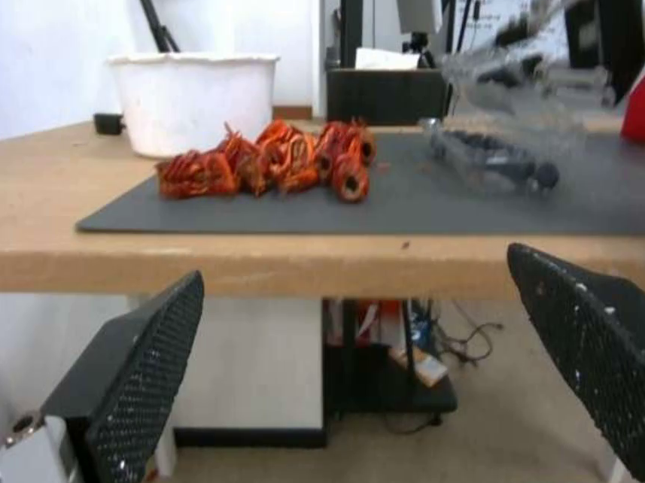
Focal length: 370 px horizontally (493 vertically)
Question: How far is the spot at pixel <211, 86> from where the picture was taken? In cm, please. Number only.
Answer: 42.3

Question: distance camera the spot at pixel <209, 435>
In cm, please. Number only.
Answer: 112.6

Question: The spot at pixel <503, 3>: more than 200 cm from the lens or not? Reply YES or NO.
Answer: YES

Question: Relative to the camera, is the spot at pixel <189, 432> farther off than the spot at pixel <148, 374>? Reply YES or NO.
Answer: YES

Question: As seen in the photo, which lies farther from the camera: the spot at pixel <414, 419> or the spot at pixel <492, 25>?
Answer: spot at pixel <492, 25>

